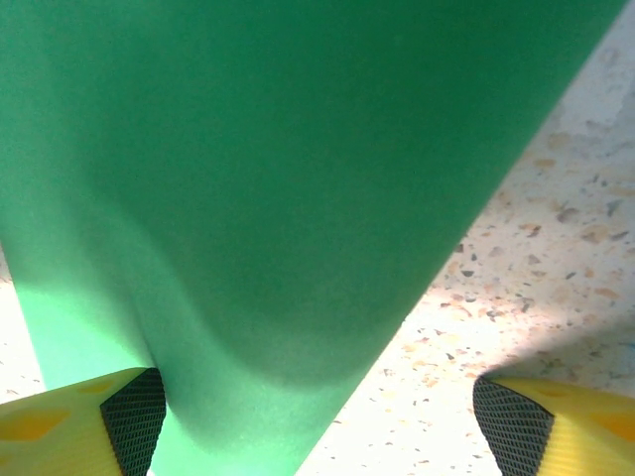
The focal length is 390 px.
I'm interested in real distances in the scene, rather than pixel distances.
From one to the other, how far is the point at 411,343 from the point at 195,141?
5.9 cm

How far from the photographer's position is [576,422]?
0.204ft

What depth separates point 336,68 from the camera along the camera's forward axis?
51 mm

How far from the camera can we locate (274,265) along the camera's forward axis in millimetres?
72

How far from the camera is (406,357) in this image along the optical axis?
0.087 m

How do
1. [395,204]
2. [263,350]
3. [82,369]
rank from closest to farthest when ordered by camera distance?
[395,204] → [263,350] → [82,369]

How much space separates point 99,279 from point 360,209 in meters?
0.064

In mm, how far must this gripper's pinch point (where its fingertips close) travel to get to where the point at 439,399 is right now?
28

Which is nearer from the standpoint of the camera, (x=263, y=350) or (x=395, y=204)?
(x=395, y=204)

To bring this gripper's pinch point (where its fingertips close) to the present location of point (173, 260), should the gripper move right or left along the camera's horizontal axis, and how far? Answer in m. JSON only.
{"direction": "left", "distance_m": 0.031}

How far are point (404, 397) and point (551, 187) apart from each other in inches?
2.44

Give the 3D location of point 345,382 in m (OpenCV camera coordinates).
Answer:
(0.007, 0.034, 0.095)

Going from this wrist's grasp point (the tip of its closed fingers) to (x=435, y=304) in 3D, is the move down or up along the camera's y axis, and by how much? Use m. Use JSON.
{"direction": "up", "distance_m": 0.022}

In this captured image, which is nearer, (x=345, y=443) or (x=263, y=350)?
(x=263, y=350)

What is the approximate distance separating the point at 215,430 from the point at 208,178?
7.9cm

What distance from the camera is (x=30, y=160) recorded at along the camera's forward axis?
7.3 cm

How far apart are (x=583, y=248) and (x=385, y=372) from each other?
0.164 ft

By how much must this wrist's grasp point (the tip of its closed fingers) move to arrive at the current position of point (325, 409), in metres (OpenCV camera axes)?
(0.000, 0.010, 0.010)

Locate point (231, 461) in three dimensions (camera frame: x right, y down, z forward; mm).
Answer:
(-27, 68, 120)

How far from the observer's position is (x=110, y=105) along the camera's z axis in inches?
2.45

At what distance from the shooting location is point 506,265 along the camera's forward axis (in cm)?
6.8

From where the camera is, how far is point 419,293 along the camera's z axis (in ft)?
0.244

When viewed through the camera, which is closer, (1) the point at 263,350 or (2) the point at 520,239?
(2) the point at 520,239

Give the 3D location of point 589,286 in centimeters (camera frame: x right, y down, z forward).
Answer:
(4.7, 0.8, 6.7)

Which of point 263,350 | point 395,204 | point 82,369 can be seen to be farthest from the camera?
point 82,369

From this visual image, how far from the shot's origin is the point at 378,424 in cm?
10.6

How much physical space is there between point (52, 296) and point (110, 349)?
0.020 meters
